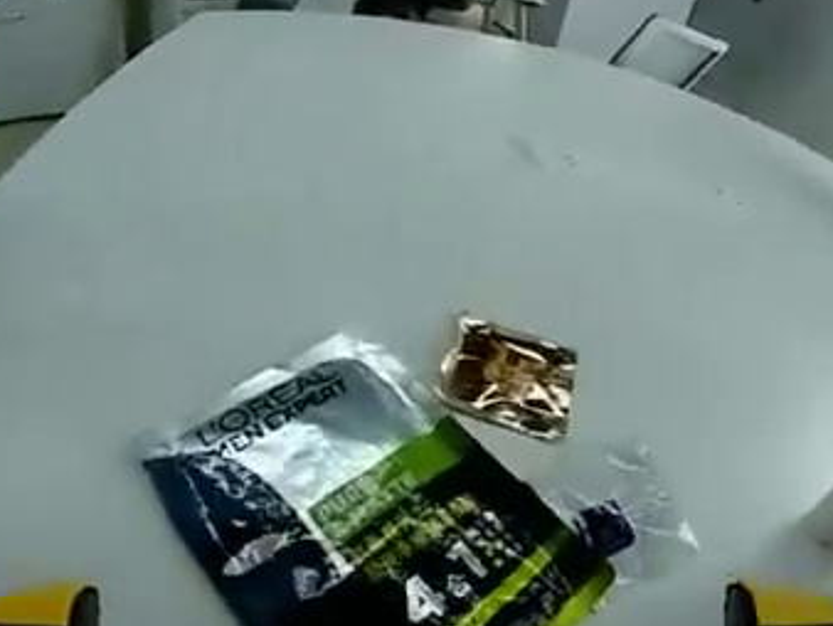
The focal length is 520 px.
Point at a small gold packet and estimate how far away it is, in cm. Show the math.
Location: (508, 378)
Endpoints: (447, 357), (570, 398)
Size in pixels = √((570 − 447)² + (398 − 357)²) = 130 px
Physical size ≈ 6.3 cm
Distance from the camera = focal length × physical size / size in pixels = 520 × 6.3 / 130 = 25.2 cm
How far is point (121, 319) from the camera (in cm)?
23.0
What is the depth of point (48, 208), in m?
0.283
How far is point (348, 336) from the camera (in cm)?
24.7
